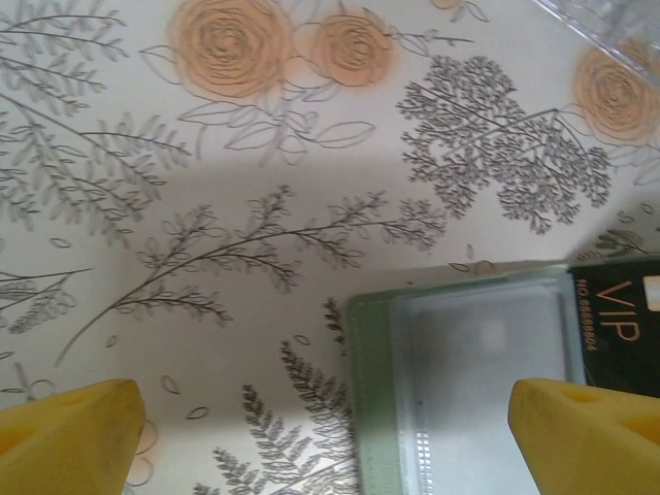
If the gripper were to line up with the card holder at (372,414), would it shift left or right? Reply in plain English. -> To line up with the card holder at (372,414), the gripper must shift right.
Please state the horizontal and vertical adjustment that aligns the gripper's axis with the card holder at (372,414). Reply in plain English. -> To center the card holder at (372,414) on the tool axis, the gripper moves 1.1 cm to the right and 3.3 cm down.
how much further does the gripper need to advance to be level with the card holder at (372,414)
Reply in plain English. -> To be level with the card holder at (372,414), the gripper must still advance 2.4 cm.
